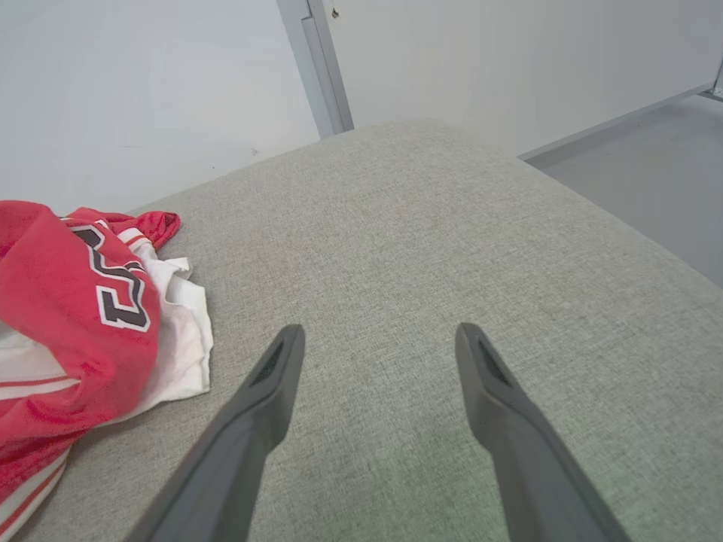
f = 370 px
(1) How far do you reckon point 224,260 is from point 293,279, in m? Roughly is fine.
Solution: About 0.06 meters.
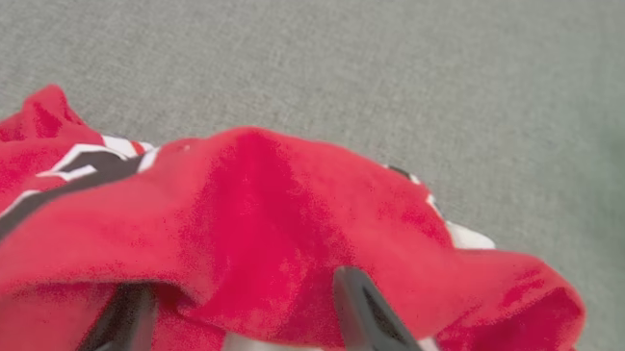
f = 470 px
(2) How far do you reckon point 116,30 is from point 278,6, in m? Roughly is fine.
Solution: About 0.09 meters.
